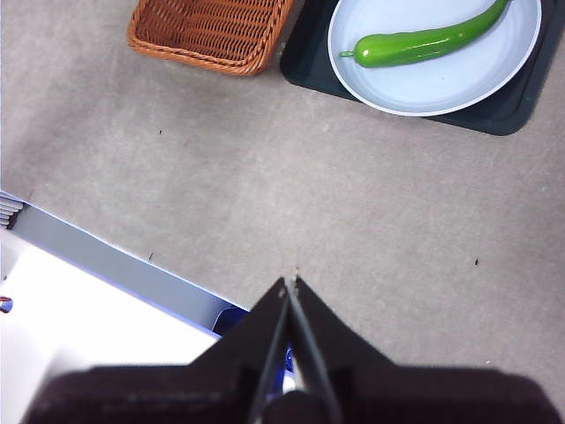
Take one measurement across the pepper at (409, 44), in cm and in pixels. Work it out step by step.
Actual size: about 14.0 cm
Opposite edges: (355, 59), (496, 21)
Apparent size = sqrt((496 - 355)^2 + (59 - 21)^2) = 146 px
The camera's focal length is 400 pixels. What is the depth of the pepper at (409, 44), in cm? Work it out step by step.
Depth = focal length * actual size / apparent size = 400 * 14.0 / 146 = 38.4 cm
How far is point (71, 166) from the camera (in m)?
0.539
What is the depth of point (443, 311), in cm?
35.6
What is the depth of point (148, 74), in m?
0.537
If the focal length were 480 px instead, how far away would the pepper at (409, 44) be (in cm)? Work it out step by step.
Depth = focal length * actual size / apparent size = 480 * 14.0 / 146 = 46.0 cm
